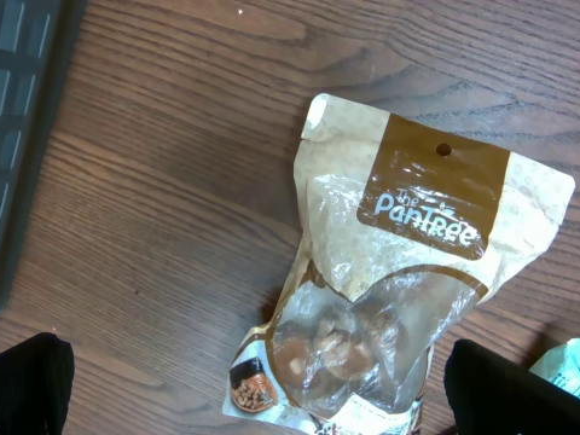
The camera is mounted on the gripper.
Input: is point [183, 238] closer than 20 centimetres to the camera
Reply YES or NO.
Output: NO
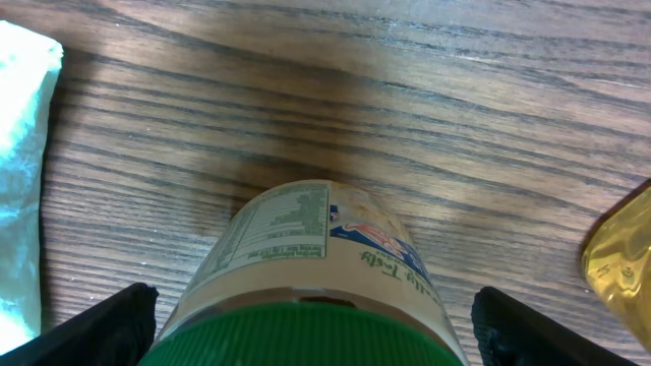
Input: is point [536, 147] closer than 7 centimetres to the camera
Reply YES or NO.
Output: NO
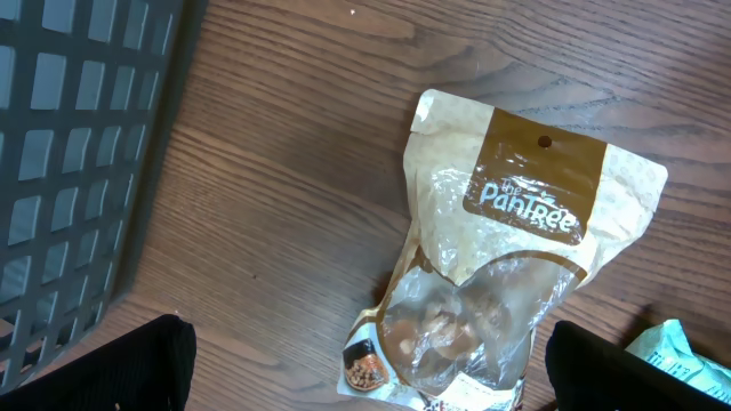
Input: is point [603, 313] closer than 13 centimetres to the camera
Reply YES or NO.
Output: NO
